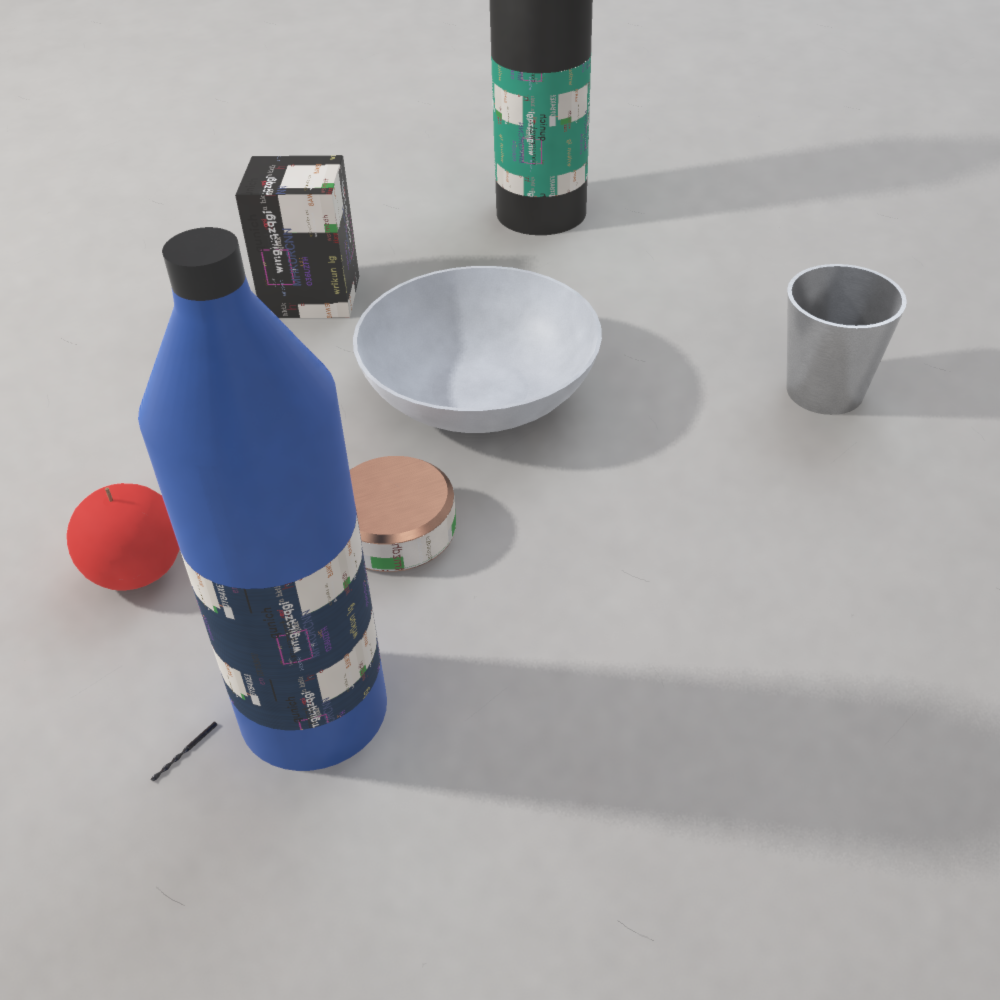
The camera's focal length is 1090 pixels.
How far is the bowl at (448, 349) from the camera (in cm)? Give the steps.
Actual size: about 18.4 cm
Endpoints: (354, 349), (598, 349)
Apparent size = 598 - 354 = 244 px
Distance from the camera = focal length * actual size / apparent size = 1090 * 18.4 / 244 = 82.2 cm
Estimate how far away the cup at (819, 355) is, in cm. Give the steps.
Actual size: about 11.1 cm
Endpoints: (797, 404), (860, 267)
Apparent size = sqrt((860 - 797)^2 + (404 - 267)^2) = 151 px
Distance from the camera = focal length * actual size / apparent size = 1090 * 11.1 / 151 = 80.1 cm
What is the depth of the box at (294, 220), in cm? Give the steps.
Actual size: about 13.2 cm
Endpoints: (286, 156), (308, 317)
Apparent size = sqrt((308 - 286)^2 + (317 - 156)^2) = 162 px
Distance from the camera = focal length * actual size / apparent size = 1090 * 13.2 / 162 = 88.8 cm
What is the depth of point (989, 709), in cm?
63.8
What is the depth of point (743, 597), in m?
0.70
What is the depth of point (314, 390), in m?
0.48
